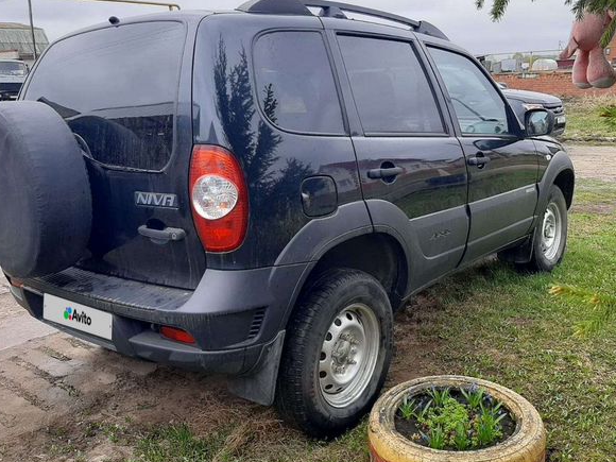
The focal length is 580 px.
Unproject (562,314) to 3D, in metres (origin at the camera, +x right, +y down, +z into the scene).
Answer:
(1.72, 0.56, 3.90)

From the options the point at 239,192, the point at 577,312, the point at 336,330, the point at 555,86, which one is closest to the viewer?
the point at 239,192

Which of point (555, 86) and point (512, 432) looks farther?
point (555, 86)

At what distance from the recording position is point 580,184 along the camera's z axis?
9434 millimetres

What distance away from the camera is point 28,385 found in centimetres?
320

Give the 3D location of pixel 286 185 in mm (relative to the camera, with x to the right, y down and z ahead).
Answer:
(-87, -184, 2338)

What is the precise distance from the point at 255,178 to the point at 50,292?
119cm

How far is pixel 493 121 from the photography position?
3.94 metres

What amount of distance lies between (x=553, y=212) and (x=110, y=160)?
388cm

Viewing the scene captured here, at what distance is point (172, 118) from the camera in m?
2.30

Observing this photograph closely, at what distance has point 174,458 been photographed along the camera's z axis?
2.52m

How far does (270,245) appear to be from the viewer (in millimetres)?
2311

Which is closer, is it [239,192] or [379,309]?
[239,192]

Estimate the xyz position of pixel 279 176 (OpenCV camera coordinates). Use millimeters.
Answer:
(-112, -217, 2323)

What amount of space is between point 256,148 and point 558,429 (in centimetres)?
182

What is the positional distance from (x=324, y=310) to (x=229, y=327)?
17.9 inches

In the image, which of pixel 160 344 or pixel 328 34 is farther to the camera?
pixel 328 34

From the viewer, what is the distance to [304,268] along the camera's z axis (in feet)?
7.95

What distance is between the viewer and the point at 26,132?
2380 millimetres

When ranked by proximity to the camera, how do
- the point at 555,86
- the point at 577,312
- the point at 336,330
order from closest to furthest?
the point at 336,330
the point at 577,312
the point at 555,86

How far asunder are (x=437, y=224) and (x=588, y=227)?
4.05 m

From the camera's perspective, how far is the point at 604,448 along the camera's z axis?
8.10 ft

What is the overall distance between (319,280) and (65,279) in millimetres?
1157
